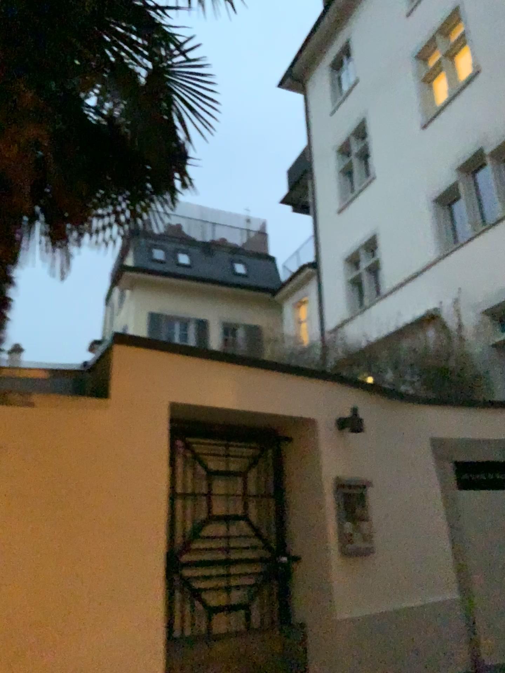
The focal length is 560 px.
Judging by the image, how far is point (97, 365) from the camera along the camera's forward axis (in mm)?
3752

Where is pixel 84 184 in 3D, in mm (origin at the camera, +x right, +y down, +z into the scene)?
(-956, -831, 3227)

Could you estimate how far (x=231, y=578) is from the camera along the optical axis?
4.24m

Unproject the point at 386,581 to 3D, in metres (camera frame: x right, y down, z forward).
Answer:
(1.07, 1.99, 4.45)

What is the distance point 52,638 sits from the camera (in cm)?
304

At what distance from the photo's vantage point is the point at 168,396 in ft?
12.7

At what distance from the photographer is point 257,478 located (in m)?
4.64

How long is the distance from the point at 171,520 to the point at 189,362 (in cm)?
115

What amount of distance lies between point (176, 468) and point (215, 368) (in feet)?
2.67

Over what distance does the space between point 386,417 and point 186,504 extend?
188cm

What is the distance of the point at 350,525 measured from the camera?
446 cm

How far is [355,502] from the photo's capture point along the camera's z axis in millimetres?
4531

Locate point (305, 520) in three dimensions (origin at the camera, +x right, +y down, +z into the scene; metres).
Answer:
(0.44, 1.56, 4.59)

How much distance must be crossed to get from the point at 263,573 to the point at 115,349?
2126 millimetres

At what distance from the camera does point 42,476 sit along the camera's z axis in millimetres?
3293

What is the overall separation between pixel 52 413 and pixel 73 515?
0.62m

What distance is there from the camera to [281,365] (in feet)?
15.4

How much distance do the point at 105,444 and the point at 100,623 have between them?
100 centimetres
